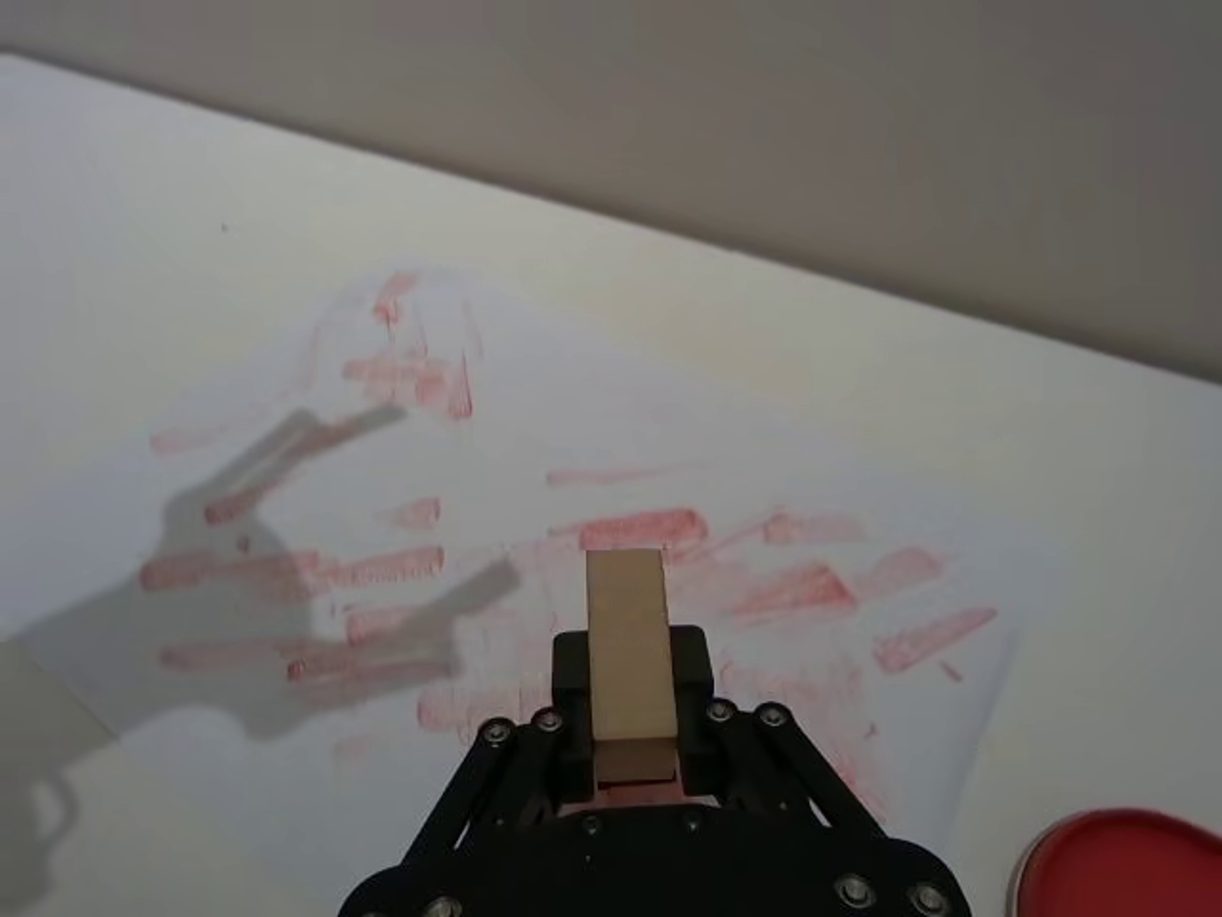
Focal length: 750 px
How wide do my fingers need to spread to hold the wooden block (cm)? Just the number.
1.8
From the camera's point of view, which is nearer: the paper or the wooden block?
wooden block
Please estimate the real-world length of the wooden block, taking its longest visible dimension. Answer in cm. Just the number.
5.0
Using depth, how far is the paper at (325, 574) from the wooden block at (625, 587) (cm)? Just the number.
11.7
